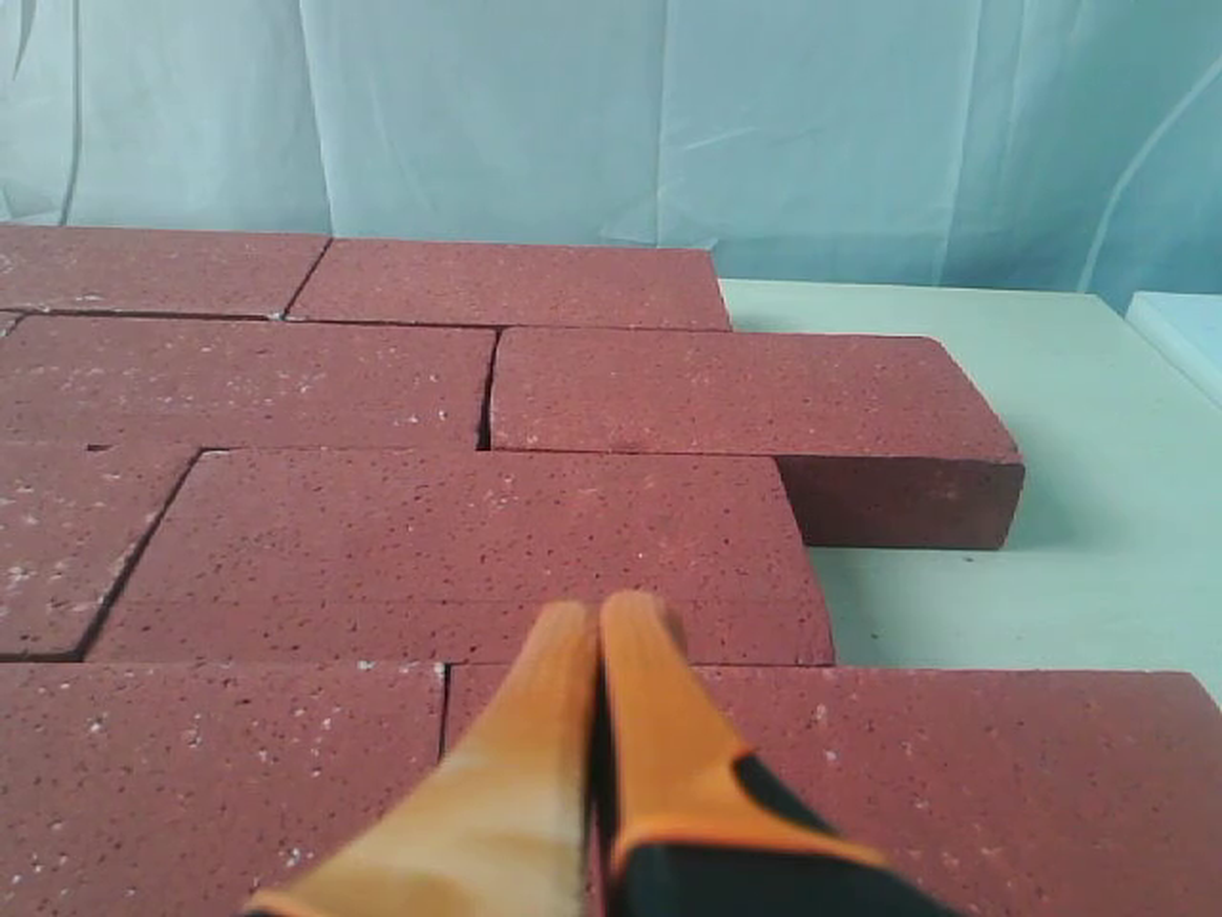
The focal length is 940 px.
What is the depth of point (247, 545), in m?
0.339
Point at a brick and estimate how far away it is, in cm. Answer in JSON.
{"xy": [892, 453], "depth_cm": 40.9}
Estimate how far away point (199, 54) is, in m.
0.677
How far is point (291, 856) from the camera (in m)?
0.240
